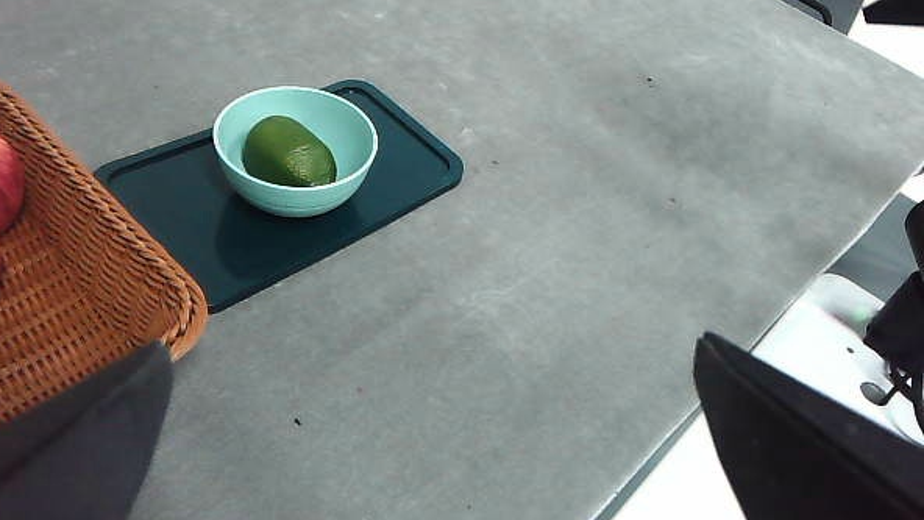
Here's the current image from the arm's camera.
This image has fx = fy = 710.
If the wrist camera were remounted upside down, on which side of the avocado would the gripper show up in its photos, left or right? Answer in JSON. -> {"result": "left"}
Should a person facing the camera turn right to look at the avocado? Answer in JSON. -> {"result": "yes"}
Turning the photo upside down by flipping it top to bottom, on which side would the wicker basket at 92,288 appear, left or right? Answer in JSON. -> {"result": "left"}
